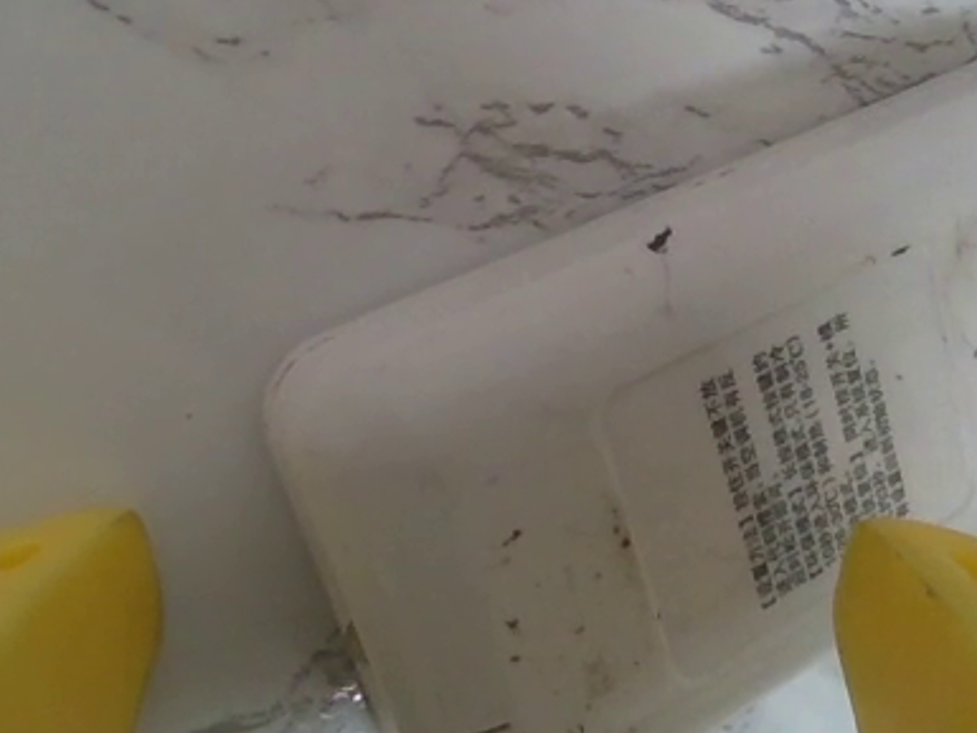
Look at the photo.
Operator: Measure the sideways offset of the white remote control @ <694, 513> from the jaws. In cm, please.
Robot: Right 1.9cm.
